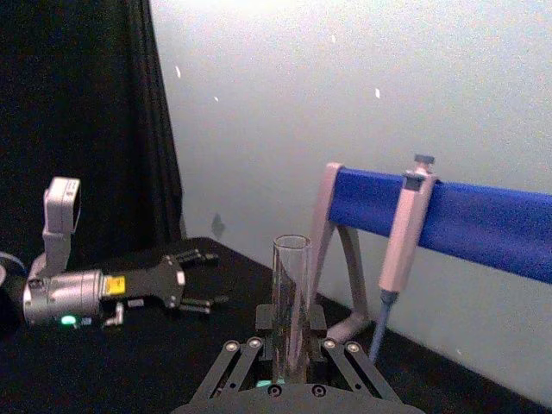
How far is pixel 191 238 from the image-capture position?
3.199ft

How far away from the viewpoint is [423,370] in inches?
17.80

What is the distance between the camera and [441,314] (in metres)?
0.475

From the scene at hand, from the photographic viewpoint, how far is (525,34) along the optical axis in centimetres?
34.5

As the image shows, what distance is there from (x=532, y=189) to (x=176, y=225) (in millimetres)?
923

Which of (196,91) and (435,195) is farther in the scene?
(196,91)

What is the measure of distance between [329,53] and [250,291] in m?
0.450

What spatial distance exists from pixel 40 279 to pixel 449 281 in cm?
49.8

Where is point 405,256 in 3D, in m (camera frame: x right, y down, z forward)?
(0.128, 0.048, 0.329)

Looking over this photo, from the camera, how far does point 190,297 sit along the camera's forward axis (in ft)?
1.381

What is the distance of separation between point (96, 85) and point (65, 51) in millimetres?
101

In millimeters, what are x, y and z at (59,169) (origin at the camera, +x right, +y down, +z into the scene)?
(-561, -99, 884)

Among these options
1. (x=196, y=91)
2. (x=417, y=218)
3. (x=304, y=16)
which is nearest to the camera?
(x=417, y=218)

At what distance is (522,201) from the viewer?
0.278 metres

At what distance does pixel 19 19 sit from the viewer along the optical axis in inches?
30.83

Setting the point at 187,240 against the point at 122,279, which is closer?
the point at 122,279

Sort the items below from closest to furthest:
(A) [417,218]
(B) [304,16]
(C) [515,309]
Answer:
1. (A) [417,218]
2. (C) [515,309]
3. (B) [304,16]

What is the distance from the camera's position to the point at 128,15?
926 mm

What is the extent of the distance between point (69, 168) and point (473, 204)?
3.091 ft

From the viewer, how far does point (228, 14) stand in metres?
0.705

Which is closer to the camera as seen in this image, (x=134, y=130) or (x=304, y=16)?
(x=304, y=16)

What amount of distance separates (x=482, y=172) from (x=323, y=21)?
1.076 ft

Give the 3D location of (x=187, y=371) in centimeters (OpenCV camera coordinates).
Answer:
(-11.7, 22.2, 45.7)
